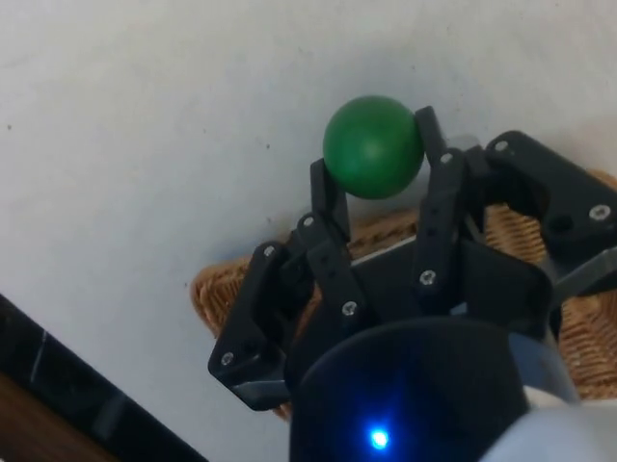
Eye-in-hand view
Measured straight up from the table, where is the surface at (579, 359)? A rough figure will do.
Its height is 28 mm.
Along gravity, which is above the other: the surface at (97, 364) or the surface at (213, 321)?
It's the surface at (213, 321).
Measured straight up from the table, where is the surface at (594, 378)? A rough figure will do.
It's 42 mm up.
